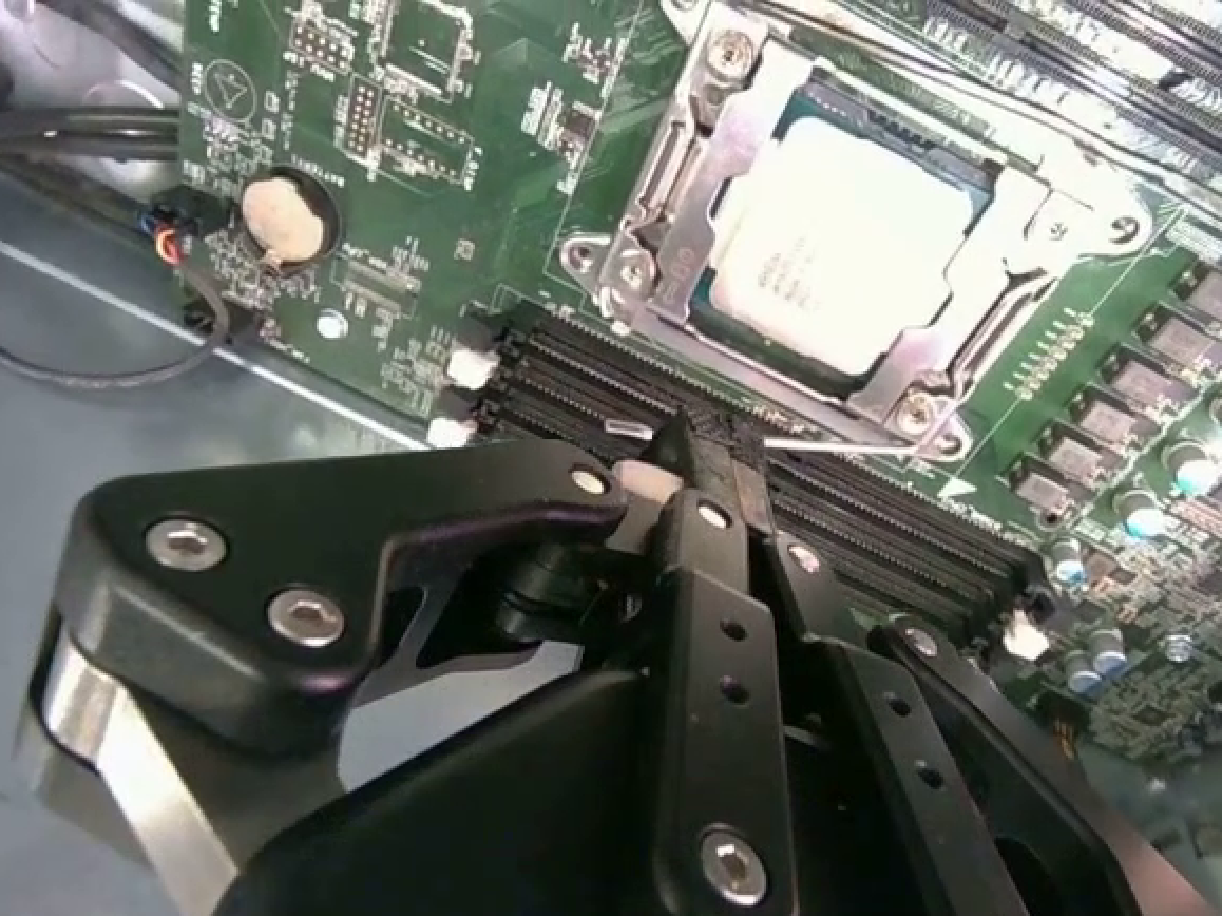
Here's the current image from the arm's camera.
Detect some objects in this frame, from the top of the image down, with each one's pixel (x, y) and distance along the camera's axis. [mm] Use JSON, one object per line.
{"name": "silver capacitor", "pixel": [1193, 471], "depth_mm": 175}
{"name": "silver capacitor", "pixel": [1142, 516], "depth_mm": 184}
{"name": "black memory slot", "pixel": [891, 547], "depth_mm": 212}
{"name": "silver capacitor", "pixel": [1066, 562], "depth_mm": 196}
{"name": "silver capacitor", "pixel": [1109, 655], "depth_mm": 208}
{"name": "silver capacitor", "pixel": [1081, 678], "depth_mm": 214}

